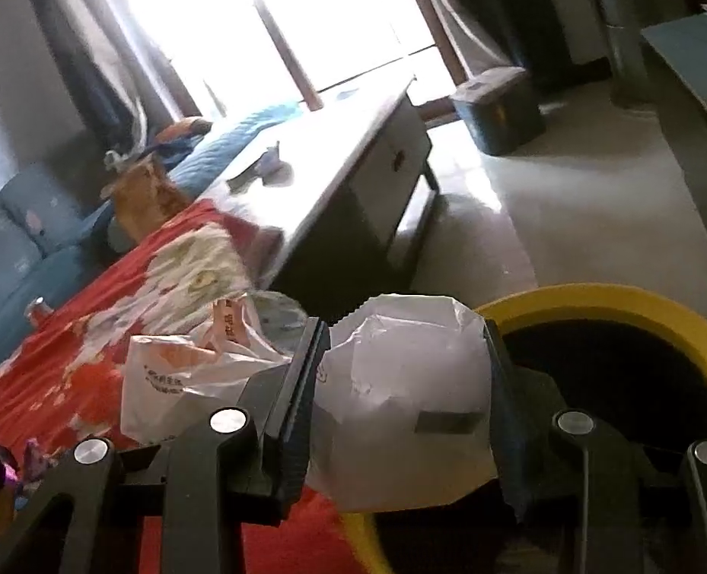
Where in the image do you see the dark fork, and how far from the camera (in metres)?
no dark fork visible

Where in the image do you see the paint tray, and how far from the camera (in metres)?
no paint tray in view

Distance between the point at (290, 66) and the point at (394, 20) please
0.61 m

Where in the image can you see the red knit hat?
red knit hat not found

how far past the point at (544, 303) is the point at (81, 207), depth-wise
2.29 m

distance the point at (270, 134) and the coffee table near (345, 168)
0.75 m

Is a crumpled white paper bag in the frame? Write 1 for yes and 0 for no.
1

